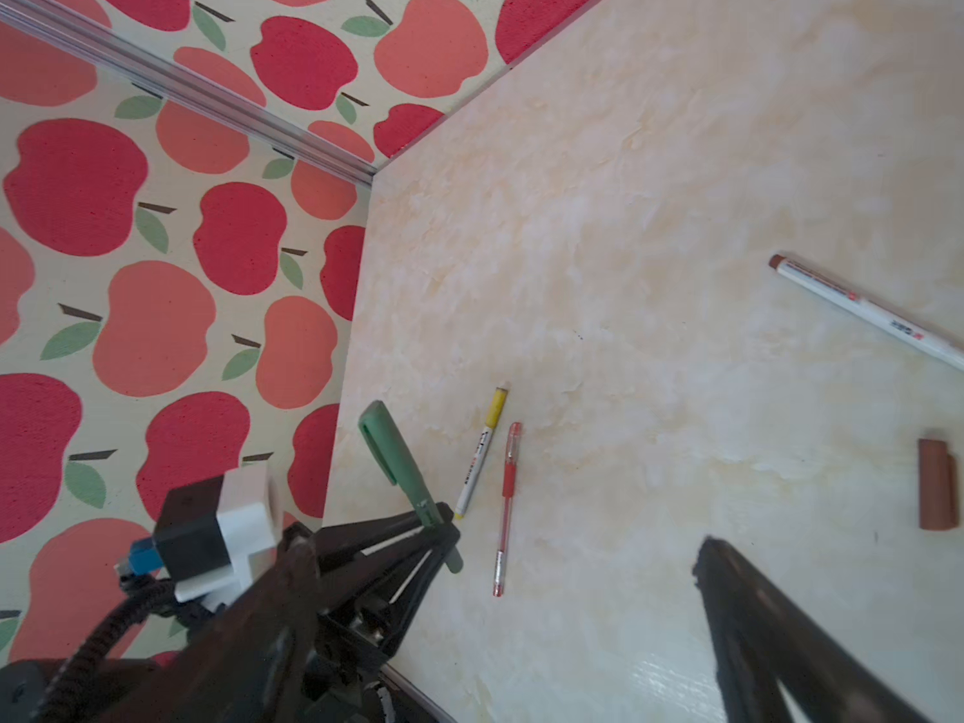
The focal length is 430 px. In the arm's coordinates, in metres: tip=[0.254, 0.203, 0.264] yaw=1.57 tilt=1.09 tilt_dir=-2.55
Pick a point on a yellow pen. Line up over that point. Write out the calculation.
Yellow pen: pixel (482, 451)
Going straight down, the gripper lands at: (808, 515)
Error right in the picture ≈ -0.286 m
Error up in the picture ≈ 0.052 m
Picture right, in the arm's axes = (cos(yaw), sin(yaw)) = (cos(1.57), sin(1.57)) = (0.001, 1.000)
Picture up, in the arm's axes = (-sin(yaw), cos(yaw)) = (-1.000, 0.001)
Move = error right × picture right + error up × picture up = -0.286 × (0.001, 1.000) + 0.052 × (-1.000, 0.001) = (-0.052, -0.286) m
Target = tip + move = (0.254, 0.203) + (-0.052, -0.286) = (0.202, -0.083) m
Length of the move = √((-0.052)² + (-0.286)²) = 0.291 m
Lined up before moving (within 0.02 m)? 0.291 ≥ 0.02, so no
